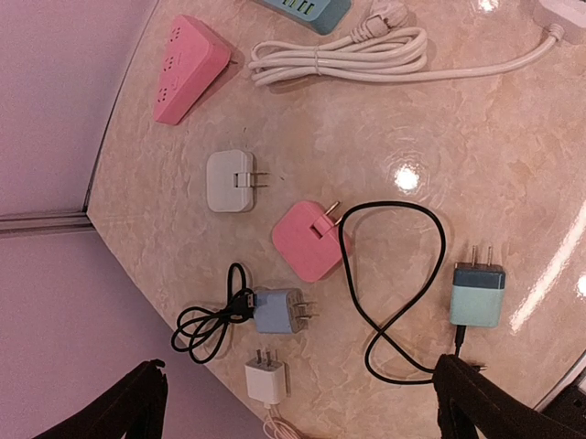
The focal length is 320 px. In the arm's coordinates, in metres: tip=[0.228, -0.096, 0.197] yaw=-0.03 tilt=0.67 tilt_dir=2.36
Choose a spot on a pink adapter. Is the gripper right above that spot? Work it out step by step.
Pink adapter: at (196, 55)
Going straight down, the gripper lands at: (409, 273)
Offset right in the picture ≈ -0.199 m
Offset up in the picture ≈ 0.229 m
Picture right, in the arm's axes = (cos(yaw), sin(yaw)) = (cos(-0.03), sin(-0.03)) = (1.000, -0.030)
Picture up, in the arm's axes = (-sin(yaw), cos(yaw)) = (0.030, 1.000)
Move = offset right * picture right + offset up * picture up = -0.199 * (1.000, -0.030) + 0.229 * (0.030, 1.000) = (-0.192, 0.235) m
Target = tip + move = (0.228, -0.096) + (-0.192, 0.235) = (0.036, 0.139) m
Length of the move = sqrt((-0.192)^2 + 0.235^2) = 0.303 m
Lined up (within 0.02 m)? 0.303 >= 0.02, so no
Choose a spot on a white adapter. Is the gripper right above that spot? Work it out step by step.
White adapter: at (265, 372)
Going straight down, the gripper lands at: (409, 273)
Offset right in the picture ≈ -0.137 m
Offset up in the picture ≈ -0.111 m
Picture right, in the arm's axes = (cos(yaw), sin(yaw)) = (cos(-0.03), sin(-0.03)) = (1.000, -0.030)
Picture up, in the arm's axes = (-sin(yaw), cos(yaw)) = (0.030, 1.000)
Move = offset right * picture right + offset up * picture up = -0.137 * (1.000, -0.030) + (-0.111) * (0.030, 1.000) = (-0.140, -0.107) m
Target = tip + move = (0.228, -0.096) + (-0.140, -0.107) = (0.088, -0.203) m
Length of the move = sqrt((-0.140)^2 + (-0.107)^2) = 0.176 m
Lined up (within 0.02 m)? 0.176 >= 0.02, so no
